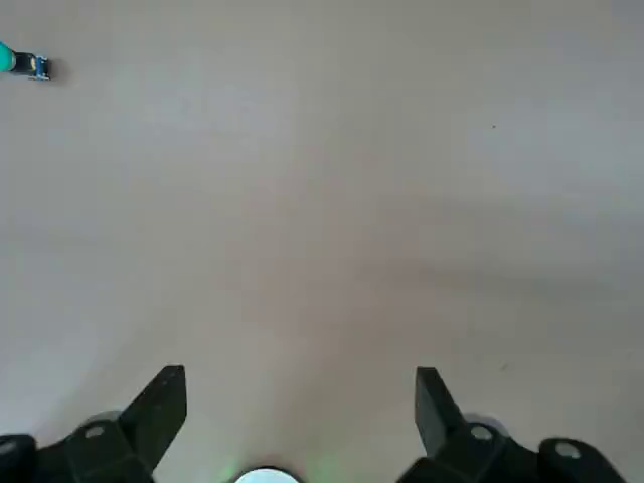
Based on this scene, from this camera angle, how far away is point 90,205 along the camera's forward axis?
61.9 cm

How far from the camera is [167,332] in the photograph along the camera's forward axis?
662 millimetres

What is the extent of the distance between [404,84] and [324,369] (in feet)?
1.549

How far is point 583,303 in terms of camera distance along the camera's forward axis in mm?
624

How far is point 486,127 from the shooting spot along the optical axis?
57.2cm

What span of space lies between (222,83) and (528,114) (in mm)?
450

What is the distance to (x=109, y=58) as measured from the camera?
570mm

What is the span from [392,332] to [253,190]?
12.72 inches

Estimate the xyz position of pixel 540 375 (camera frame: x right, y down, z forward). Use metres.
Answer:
(0.367, 0.218, 0.654)

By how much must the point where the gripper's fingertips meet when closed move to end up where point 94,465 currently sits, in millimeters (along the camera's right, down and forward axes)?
(-41, -4, -73)

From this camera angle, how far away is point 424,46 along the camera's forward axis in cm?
55.2

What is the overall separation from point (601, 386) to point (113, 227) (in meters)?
0.852

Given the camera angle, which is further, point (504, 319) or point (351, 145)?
point (504, 319)

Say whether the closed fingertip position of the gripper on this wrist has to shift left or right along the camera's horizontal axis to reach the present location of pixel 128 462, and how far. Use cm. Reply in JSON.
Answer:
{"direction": "left", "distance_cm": 3.4}

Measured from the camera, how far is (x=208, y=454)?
71.3cm

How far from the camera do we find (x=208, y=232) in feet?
2.040

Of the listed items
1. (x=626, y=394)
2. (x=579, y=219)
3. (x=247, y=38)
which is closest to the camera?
(x=247, y=38)

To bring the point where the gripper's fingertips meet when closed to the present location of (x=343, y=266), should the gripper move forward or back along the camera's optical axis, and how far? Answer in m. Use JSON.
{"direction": "forward", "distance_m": 0.470}

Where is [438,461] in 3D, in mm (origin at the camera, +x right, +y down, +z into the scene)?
(25, 46, 84)

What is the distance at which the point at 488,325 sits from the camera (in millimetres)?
638

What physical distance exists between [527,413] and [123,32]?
0.886 meters

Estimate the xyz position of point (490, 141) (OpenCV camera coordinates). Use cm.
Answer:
(24.7, -15.7, 57.6)

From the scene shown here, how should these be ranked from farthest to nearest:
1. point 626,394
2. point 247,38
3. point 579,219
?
1. point 626,394
2. point 579,219
3. point 247,38

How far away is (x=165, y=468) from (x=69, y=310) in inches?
13.45

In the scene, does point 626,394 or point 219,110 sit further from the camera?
point 626,394

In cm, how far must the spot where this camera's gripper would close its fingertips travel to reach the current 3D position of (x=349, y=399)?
56.6

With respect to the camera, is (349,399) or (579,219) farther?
(349,399)
